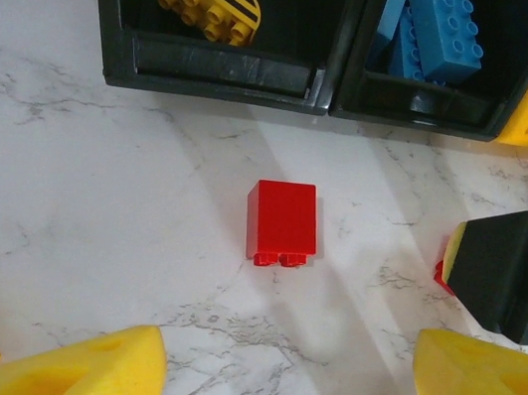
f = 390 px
lateral delta fingertips to the small red plastic brick at <283, 220>
Reply in plain English.
Answer: 5 mm left, approximately.
How far is the small red plastic brick at <283, 220> beyond where the jaws currently end, along the gripper axis? Reply in plain English.
Answer: Close to 110 mm.
